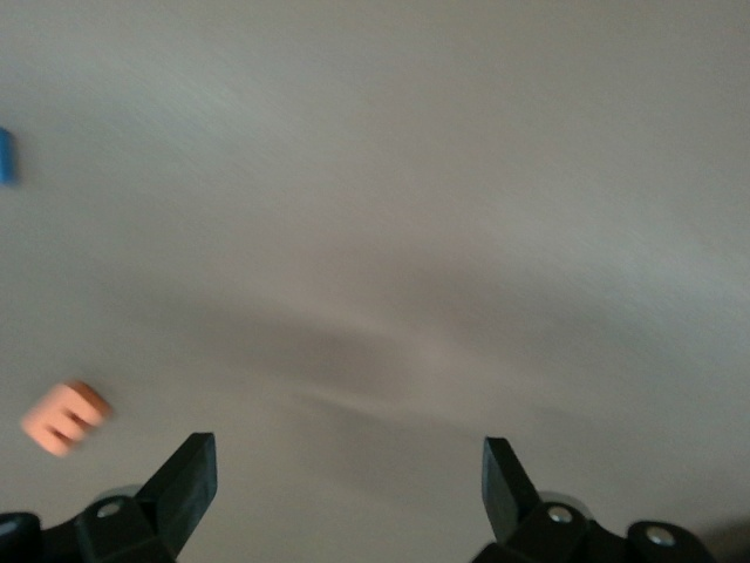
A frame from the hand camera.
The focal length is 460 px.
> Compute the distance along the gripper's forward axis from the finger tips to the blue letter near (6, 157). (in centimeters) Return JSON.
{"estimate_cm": 3.8}
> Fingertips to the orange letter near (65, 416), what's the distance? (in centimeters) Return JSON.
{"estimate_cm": 14.2}
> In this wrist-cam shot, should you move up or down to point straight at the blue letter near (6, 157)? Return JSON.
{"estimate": "up"}
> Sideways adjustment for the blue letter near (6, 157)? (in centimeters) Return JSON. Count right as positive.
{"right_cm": -14.9}
